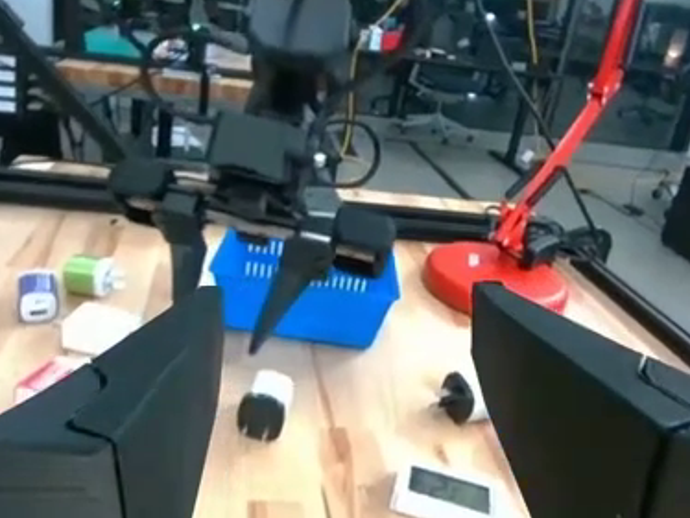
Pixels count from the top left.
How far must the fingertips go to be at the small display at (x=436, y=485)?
About 28.6 cm.

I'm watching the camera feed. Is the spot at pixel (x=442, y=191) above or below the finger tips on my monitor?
Above.

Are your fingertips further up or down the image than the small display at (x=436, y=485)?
Up.

